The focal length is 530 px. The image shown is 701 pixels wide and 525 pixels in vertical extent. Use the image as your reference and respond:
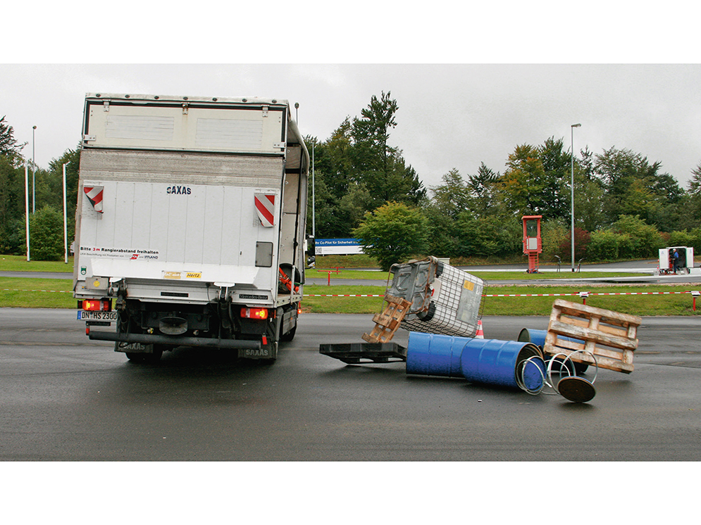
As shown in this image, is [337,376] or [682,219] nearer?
[337,376]

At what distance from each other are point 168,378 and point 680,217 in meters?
78.8

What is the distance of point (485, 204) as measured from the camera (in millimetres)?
73032

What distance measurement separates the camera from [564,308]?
8415 millimetres

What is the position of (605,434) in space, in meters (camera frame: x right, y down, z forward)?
(2.74, 1.86, 5.90)

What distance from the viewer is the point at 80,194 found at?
7.28 m

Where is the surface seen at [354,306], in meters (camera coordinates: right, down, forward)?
(0.14, 1.57, 19.02)

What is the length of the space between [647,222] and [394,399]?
81.1m

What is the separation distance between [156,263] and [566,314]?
20.5 feet

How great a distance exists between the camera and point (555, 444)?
18.0ft

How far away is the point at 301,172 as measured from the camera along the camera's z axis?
10.1m

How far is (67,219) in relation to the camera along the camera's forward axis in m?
54.4

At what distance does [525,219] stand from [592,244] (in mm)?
20612

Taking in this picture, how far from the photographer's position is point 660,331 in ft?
47.7

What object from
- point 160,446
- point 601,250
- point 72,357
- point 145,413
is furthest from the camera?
point 601,250

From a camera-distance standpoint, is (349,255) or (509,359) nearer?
(509,359)

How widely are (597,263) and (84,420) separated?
55708 millimetres

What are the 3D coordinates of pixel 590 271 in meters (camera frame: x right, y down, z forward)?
(16.62, 0.61, 37.97)

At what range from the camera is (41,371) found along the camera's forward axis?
8.08 meters

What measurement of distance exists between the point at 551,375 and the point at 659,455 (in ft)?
12.0

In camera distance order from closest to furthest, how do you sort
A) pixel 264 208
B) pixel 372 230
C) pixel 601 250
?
pixel 264 208, pixel 372 230, pixel 601 250

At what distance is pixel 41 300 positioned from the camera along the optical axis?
18610mm

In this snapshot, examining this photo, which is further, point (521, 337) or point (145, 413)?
point (521, 337)
